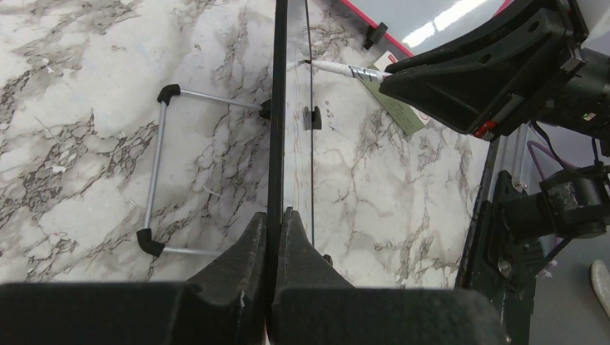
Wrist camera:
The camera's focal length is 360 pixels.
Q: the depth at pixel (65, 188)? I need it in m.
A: 0.257 m
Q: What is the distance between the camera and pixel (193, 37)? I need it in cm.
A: 37.2 cm
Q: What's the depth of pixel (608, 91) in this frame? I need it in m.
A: 0.252 m
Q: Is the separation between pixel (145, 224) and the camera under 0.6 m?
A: Yes
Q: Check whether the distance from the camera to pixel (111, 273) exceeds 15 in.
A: No
